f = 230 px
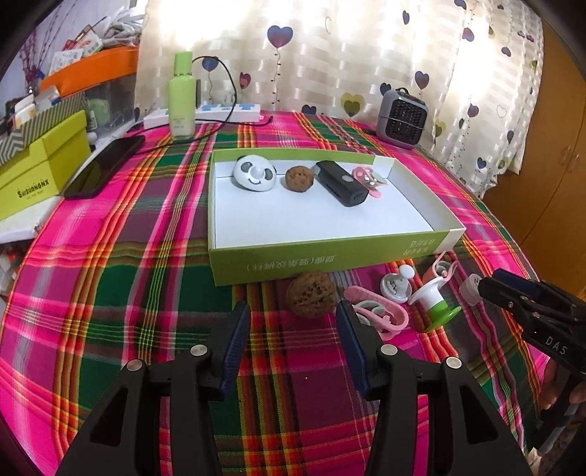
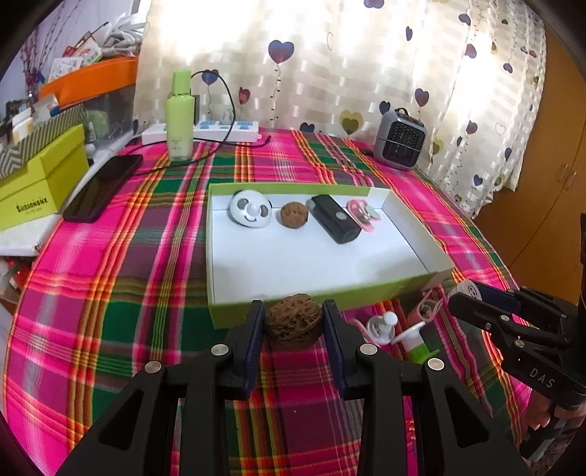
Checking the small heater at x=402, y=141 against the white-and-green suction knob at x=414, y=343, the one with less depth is the white-and-green suction knob.
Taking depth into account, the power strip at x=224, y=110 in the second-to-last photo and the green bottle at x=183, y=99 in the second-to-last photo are 4.8 inches apart.
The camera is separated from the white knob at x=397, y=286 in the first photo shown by 5.8 inches.
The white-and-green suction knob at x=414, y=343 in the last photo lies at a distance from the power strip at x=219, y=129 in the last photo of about 18.1 inches.
